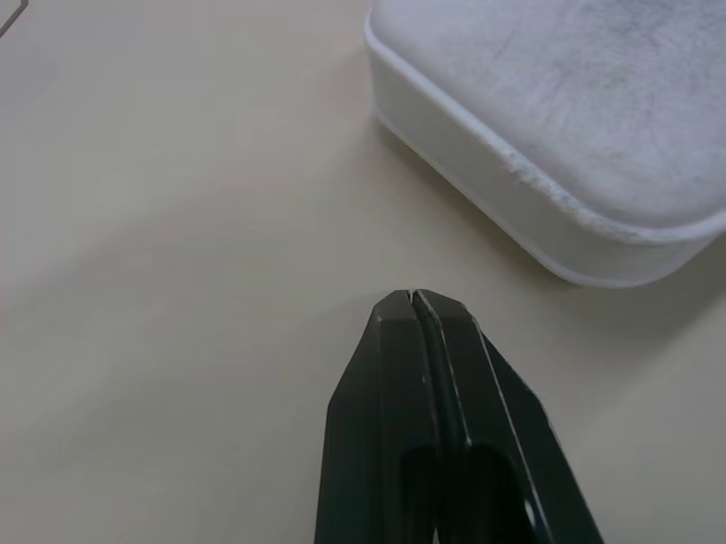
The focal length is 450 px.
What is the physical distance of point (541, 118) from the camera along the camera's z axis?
8.5cm

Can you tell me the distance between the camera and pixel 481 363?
0.213 feet

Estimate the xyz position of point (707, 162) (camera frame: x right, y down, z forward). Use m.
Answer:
(0.061, -0.020, 0.078)

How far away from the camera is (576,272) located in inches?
3.73

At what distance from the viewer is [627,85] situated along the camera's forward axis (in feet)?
0.277

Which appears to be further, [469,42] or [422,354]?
[469,42]

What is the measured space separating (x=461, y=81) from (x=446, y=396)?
0.066 meters

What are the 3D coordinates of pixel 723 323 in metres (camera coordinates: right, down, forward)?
(0.081, 0.011, 0.100)

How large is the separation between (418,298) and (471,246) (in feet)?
0.121

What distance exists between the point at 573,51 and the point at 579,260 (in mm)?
42

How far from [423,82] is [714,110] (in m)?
0.055

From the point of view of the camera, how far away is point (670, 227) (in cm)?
7.7

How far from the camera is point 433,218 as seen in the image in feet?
0.388

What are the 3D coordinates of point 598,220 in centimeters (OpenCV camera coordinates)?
(4.2, -1.0, 8.0)

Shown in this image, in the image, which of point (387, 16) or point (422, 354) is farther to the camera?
point (387, 16)

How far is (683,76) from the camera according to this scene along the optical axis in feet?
0.274

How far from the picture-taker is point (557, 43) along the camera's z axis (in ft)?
0.297

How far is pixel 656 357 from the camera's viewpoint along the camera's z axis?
10.0 cm

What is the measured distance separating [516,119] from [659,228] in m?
0.032

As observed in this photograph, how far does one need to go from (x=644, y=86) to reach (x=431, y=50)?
0.043m
